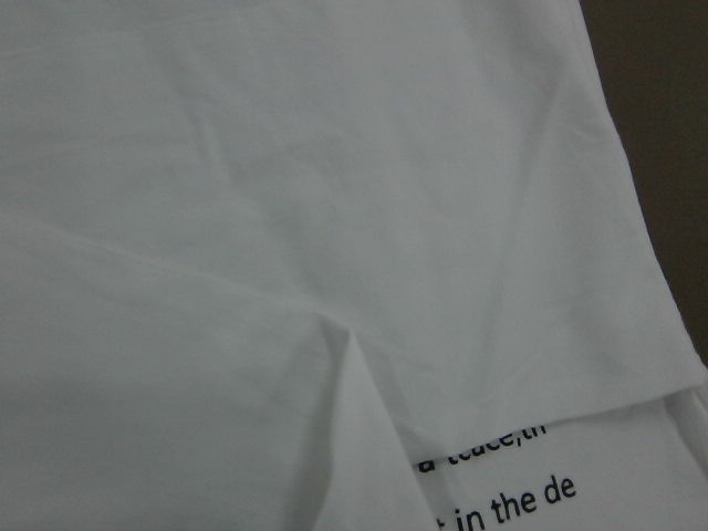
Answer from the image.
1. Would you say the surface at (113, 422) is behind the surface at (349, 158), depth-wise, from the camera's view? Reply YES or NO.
NO
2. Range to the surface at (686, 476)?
20.6 cm
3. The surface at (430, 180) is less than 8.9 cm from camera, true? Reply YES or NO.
NO
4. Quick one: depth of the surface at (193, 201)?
18.2 cm
